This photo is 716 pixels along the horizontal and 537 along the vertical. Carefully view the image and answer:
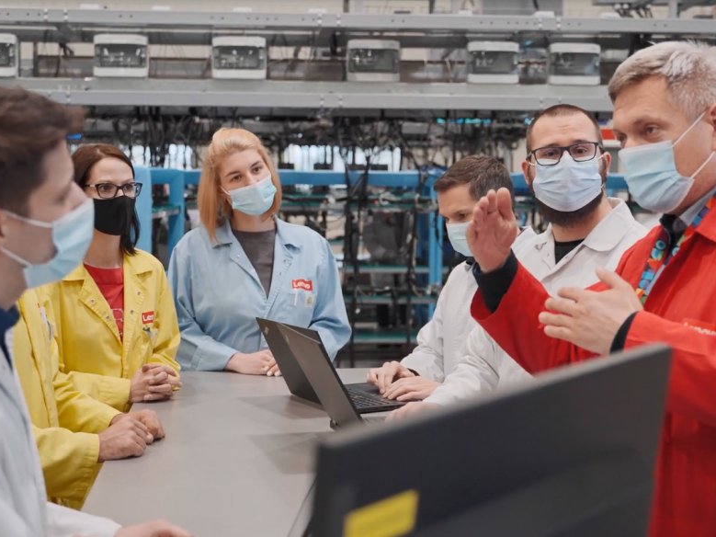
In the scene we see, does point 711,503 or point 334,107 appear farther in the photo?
point 334,107

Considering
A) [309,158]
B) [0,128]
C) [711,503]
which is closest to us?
[0,128]

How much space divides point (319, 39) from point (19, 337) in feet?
13.9

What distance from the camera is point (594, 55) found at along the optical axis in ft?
17.5

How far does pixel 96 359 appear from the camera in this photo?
234 cm

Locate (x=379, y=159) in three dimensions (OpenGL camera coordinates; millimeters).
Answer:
(185, 959, -7454)

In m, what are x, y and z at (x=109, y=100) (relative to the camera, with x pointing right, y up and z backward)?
(-1.49, 1.00, -5.04)

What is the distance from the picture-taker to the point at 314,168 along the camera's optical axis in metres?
7.02

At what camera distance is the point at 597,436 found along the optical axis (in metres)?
0.68

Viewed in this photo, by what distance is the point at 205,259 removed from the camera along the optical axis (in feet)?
9.37

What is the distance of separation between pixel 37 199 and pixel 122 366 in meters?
1.30

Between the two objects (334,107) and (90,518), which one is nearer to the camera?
(90,518)

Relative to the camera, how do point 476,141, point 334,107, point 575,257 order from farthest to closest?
point 476,141
point 334,107
point 575,257

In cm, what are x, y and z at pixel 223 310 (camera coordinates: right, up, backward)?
(-45, -14, -282)

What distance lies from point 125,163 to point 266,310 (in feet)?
2.23

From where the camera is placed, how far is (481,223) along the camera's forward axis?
1.40m

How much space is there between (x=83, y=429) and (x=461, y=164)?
126cm

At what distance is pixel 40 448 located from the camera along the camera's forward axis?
167cm

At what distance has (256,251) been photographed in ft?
9.64

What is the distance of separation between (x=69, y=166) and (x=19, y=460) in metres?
0.42

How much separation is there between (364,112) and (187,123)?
1290mm

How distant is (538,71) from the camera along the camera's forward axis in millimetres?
6164

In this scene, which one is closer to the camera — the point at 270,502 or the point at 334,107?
the point at 270,502
